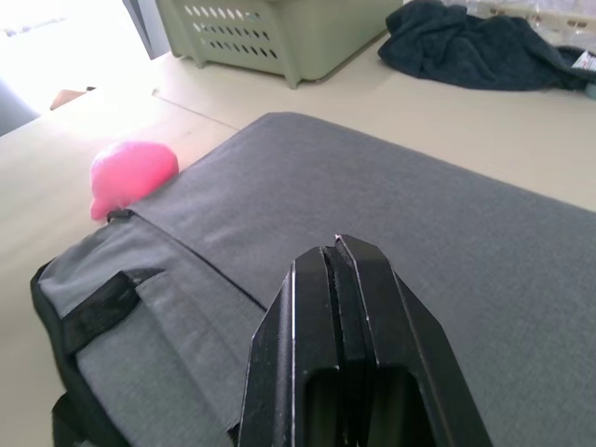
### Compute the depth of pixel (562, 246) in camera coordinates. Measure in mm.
Around 216 mm

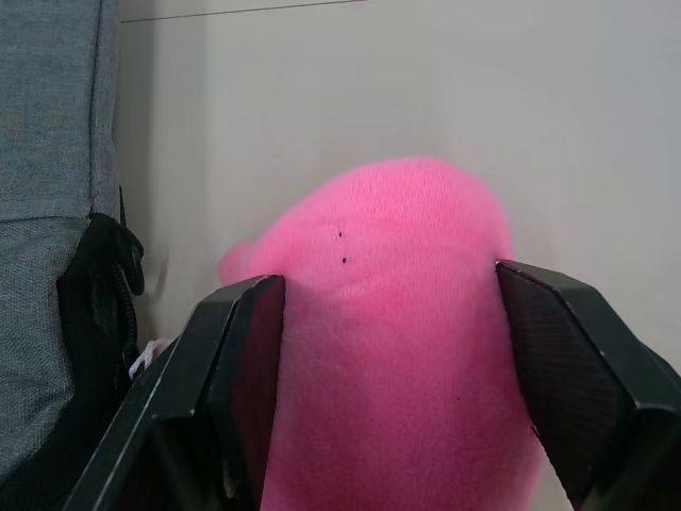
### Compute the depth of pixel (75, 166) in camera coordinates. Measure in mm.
Around 122 mm

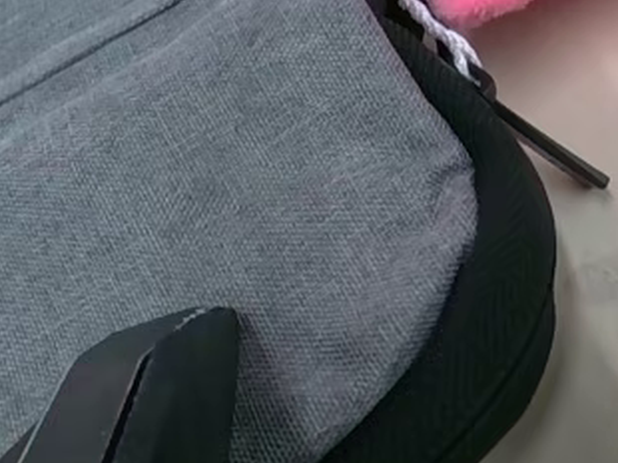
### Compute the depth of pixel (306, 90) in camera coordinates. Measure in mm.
Around 115 mm

